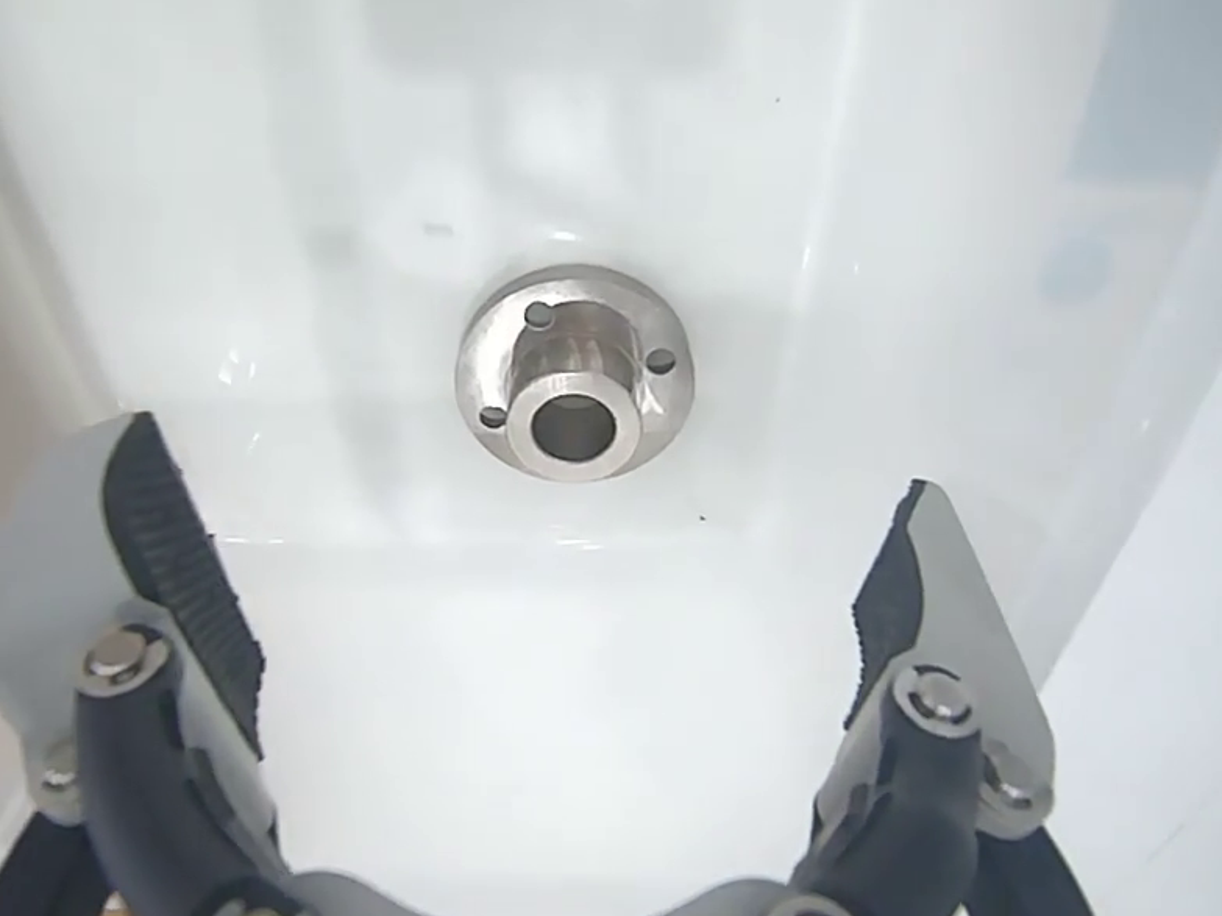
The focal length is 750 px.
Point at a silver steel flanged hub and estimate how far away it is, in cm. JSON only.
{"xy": [571, 362], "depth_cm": 15.8}
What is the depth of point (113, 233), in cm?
16.5
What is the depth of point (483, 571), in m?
0.225
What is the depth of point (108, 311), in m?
0.176
